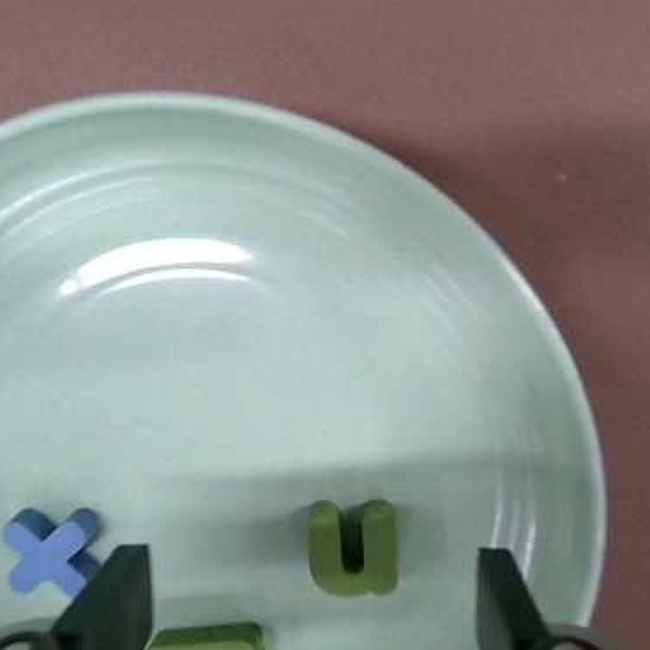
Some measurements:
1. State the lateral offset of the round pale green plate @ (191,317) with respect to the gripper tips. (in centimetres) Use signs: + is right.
-3.2
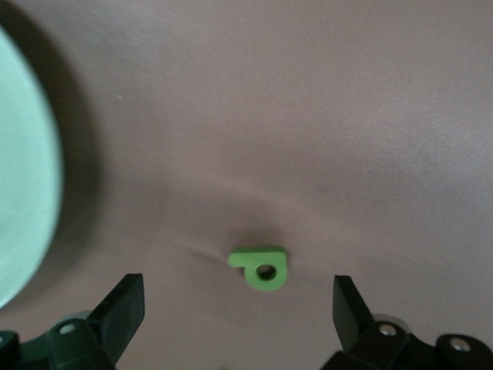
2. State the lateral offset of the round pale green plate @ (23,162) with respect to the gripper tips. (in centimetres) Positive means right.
-11.8
